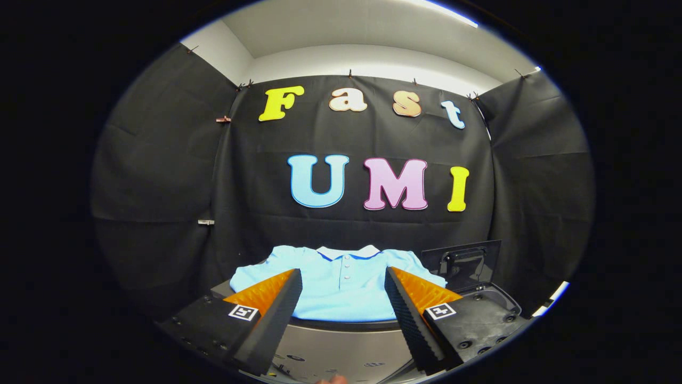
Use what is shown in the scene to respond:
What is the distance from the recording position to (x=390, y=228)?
0.865 metres

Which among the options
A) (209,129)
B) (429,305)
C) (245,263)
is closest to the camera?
(429,305)

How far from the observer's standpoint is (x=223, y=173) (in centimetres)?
75.7

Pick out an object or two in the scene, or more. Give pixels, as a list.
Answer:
- grey tabletop [341,351]
- light blue polo shirt [341,286]

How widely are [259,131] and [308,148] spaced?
325 mm

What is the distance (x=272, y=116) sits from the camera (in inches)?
31.96

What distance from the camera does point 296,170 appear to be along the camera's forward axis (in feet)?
2.715

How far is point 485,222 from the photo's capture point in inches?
33.63

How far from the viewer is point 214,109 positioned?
2.082 feet

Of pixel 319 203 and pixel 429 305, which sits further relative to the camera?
pixel 319 203

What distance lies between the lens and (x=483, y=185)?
0.868 metres

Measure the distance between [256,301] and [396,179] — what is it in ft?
2.847

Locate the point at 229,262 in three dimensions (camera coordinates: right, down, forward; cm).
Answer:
(-67.7, 45.0, 74.6)

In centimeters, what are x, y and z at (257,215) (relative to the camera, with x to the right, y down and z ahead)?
(-46.8, 12.8, 81.3)

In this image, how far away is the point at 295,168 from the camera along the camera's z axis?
0.827 metres

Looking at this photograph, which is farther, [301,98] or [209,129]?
[301,98]

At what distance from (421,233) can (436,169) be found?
0.420 m

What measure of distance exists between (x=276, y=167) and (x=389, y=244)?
744 millimetres
